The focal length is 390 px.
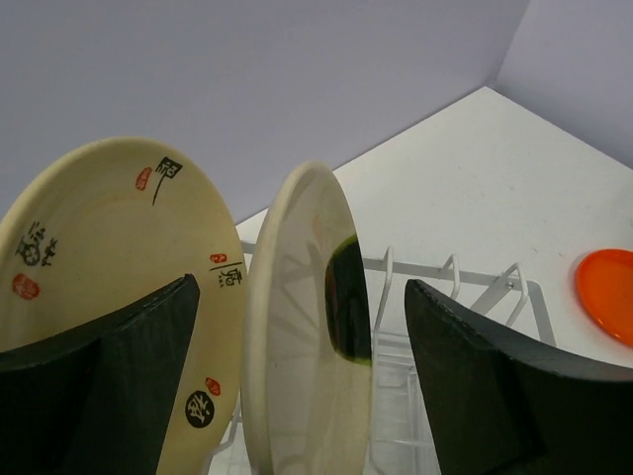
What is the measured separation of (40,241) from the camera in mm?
124

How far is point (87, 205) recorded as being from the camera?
0.14 m

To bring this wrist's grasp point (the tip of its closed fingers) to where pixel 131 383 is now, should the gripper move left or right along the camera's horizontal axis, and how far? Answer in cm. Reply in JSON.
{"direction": "left", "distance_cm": 4.1}

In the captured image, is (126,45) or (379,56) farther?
(379,56)

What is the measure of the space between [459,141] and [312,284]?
1.994ft

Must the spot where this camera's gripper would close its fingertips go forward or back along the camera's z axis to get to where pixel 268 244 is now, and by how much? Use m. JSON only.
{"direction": "back", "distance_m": 0.041}

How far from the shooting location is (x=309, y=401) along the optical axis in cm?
16.6

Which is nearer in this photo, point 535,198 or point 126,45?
point 126,45

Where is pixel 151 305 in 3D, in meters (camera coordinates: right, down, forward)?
(-0.048, 0.019, 0.113)

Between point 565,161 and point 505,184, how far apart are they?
14.0cm

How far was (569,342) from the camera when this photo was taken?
476mm

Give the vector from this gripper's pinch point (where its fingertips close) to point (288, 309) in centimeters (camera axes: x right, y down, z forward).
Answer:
(-0.5, 0.9, 0.2)

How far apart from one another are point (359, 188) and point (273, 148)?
17.0cm

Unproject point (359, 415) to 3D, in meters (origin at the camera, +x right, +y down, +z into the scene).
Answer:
(0.024, 0.093, 0.205)

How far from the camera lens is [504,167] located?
661 millimetres

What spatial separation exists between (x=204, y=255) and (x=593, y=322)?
1.686ft

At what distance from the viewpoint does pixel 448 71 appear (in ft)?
2.22

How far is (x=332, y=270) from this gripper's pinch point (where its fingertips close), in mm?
68

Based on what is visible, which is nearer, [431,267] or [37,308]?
[37,308]

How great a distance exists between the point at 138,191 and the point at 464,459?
0.16m

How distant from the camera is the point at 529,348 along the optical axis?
0.268 ft

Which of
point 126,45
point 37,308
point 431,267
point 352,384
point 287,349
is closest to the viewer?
point 37,308

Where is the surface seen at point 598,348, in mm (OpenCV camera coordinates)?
(351, 135, 474)

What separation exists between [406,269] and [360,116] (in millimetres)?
397

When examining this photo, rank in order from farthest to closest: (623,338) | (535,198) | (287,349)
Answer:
(535,198) → (623,338) → (287,349)

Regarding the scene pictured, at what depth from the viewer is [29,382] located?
64mm

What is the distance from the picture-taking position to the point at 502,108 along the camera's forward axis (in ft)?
2.50
